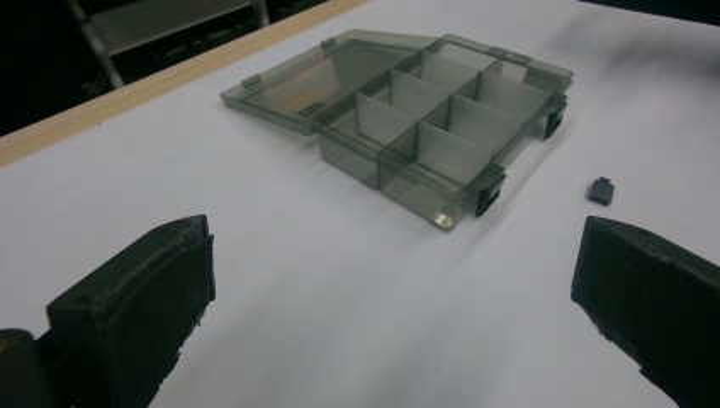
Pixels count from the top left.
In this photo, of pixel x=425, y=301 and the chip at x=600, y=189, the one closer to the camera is pixel x=425, y=301.
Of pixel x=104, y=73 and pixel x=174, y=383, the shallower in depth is pixel x=174, y=383.
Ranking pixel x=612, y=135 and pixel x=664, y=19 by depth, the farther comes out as pixel x=664, y=19.
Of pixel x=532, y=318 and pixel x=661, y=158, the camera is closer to pixel x=532, y=318.
